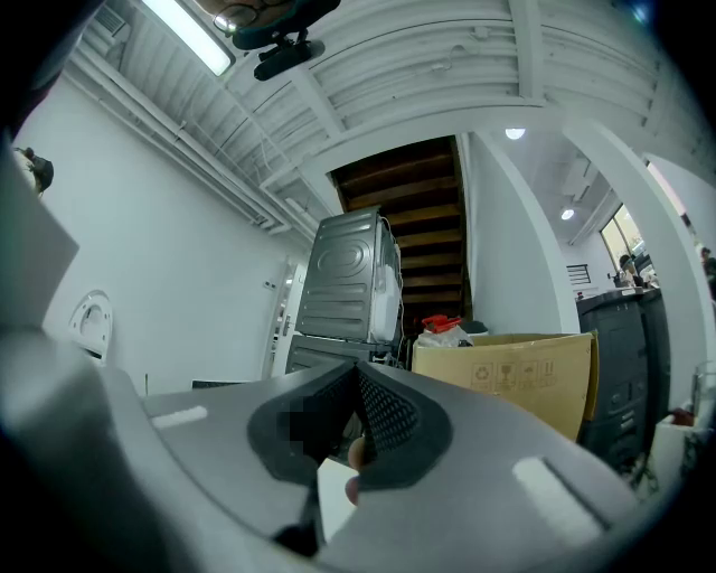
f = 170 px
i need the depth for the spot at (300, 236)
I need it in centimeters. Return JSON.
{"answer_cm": 278.0}

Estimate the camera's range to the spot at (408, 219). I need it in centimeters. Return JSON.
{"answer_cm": 167.3}

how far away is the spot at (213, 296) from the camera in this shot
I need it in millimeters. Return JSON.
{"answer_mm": 1620}

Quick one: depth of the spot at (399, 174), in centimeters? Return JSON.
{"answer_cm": 144.6}

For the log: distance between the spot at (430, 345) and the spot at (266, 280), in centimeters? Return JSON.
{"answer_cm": 237.3}

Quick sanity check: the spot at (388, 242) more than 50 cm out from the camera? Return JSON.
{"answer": true}

